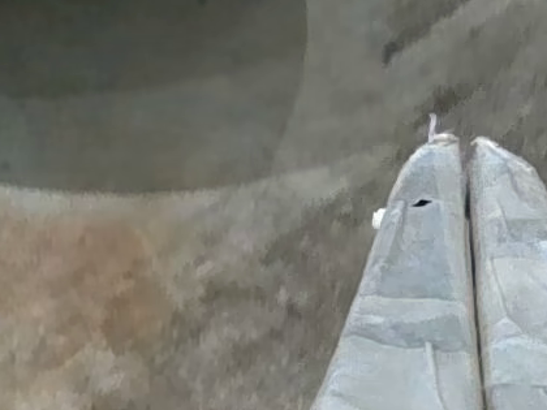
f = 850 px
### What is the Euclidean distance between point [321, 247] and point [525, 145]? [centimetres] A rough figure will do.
Somewhere around 25 centimetres.

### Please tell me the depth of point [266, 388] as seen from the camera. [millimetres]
Estimated at 747 millimetres.

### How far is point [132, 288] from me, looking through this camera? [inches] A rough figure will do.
The depth is 32 inches.

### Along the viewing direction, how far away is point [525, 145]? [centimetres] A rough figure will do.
Close to 87 centimetres.

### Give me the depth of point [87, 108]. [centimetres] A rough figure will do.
The depth is 92 centimetres.

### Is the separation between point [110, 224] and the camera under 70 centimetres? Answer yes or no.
no

